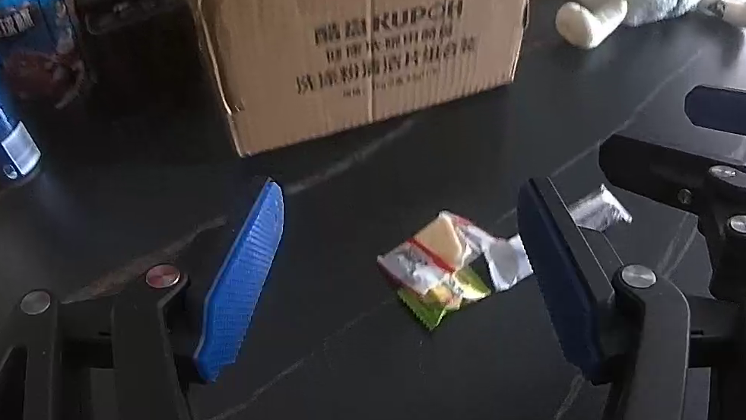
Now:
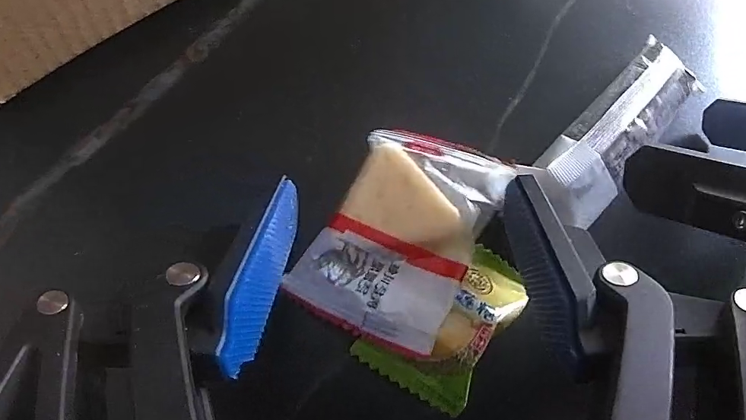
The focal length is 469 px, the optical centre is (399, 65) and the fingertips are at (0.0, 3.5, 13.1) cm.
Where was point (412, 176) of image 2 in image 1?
[449, 232]
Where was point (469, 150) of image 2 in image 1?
[480, 228]
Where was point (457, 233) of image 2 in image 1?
[457, 259]
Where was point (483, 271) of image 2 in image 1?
[465, 274]
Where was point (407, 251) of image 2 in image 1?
[434, 258]
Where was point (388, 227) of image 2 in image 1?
[430, 247]
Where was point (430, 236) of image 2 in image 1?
[446, 256]
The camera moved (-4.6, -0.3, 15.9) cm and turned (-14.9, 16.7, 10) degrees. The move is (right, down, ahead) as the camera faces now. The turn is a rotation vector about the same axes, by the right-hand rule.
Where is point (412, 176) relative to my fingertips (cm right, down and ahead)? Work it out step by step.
In image 1: (449, 232)
Lens distortion: too large to triangulate
Estimated depth: about 12.3 cm
Right of the camera = (x - centre x) * depth / focal length = (412 - 399) * 12.3 / 469 = 0.3 cm
Down from the camera = (y - centre y) * depth / focal length = (176 - 65) * 12.3 / 469 = 2.9 cm
From the fingertips = (right, down, depth) - fingertips = (0.3, 2.9, 12.3) - (0.0, 3.5, 13.1) = (0.3, -0.6, -0.8) cm
If I closed now, would that point be between the fingertips? yes
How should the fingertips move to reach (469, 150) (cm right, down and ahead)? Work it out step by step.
In image 1: (480, 228)
Lens distortion: small
With the camera's turn undone = (480, 228) rotated by (14.9, -16.7, -10) degrees = (357, 95)
Parallax in x = 357 - 469 = -112 px
Pixels from centre = 357 - 399 = -42 px
Depth = (focal length * move right - pixels from centre * move ahead) / parallax = (469 * (-4.6) - (-42) * 15.9) / (-112) = (-2157.4 - (-667.8)) / (-112) = -1489.6 / (-112) = 13.3 cm
Right of the camera = (x - centre x) * depth / focal length = (469 - 399) * 13.3 / 469 = 2.0 cm
Down from the camera = (y - centre y) * depth / focal length = (150 - 65) * 13.3 / 469 = 2.4 cm
From the fingertips = (right, down, depth) - fingertips = (2.0, 2.4, 13.3) - (0.0, 3.5, 13.1) = (2.0, -1.1, 0.2) cm
If I closed now, would that point be between the fingertips? maybe
